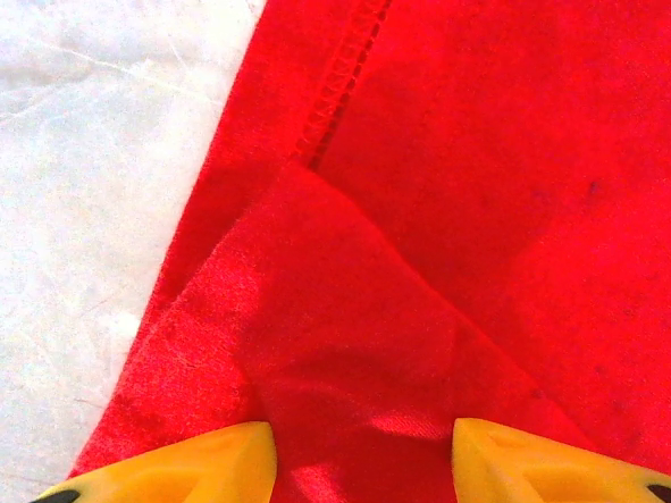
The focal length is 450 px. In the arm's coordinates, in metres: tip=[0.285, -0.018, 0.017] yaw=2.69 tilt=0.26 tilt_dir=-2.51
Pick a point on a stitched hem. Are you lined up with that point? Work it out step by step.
Stitched hem: at (342, 80)
Going straight down, the gripper lands at: (360, 442)
Gap right in the image ≈ -0.003 m
Gap up in the image ≈ 0.071 m
Image right, in the arm's axes = (cos(yaw), sin(yaw)) = (cos(2.69), sin(2.69)) = (-0.900, 0.436)
Image up, in the arm's axes = (-sin(yaw), cos(yaw)) = (-0.436, -0.900)
Move = gap right × image right + gap up × image up = -0.003 × (-0.900, 0.436) + 0.071 × (-0.436, -0.900) = (-0.028, -0.065) m
New position = tip + move = (0.285, -0.018) + (-0.028, -0.065) = (0.257, -0.083) m
Distance to move = √((-0.028)² + (-0.065)²) = 0.071 m
Lined up (within 0.02 m)? 0.071 ≥ 0.02, so no
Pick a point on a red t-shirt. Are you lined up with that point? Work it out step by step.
Red t-shirt: at (477, 227)
Going straight down, the gripper lands at: (360, 442)
Gap right in the image ≈ 0.023 m
Gap up in the image ≈ 0.044 m
Image right, in the arm's axes = (cos(yaw), sin(yaw)) = (cos(2.69), sin(2.69)) = (-0.900, 0.436)
Image up, in the arm's axes = (-sin(yaw), cos(yaw)) = (-0.436, -0.900)
Move = gap right × image right + gap up × image up = 0.023 × (-0.900, 0.436) + 0.044 × (-0.436, -0.900) = (-0.040, -0.030) m
New position = tip + move = (0.285, -0.018) + (-0.040, -0.030) = (0.245, -0.048) m
Distance to move = √((-0.040)² + (-0.030)²) = 0.050 m
Lined up (within 0.02 m)? 0.050 ≥ 0.02, so no
